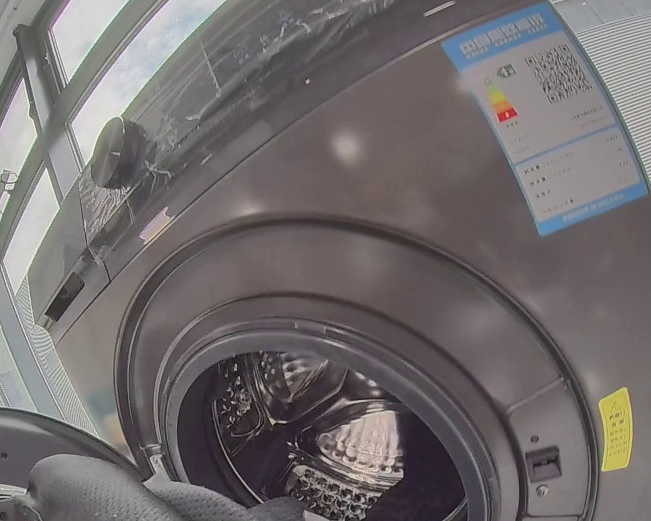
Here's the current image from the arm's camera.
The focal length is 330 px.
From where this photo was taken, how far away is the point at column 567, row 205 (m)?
approx. 0.147 m

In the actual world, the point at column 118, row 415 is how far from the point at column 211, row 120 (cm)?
approx. 32.7 cm

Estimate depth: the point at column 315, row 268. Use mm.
approx. 207 mm

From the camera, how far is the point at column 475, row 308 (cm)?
approx. 17.2 cm

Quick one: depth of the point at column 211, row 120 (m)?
approx. 0.204 m

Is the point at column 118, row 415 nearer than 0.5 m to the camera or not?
yep

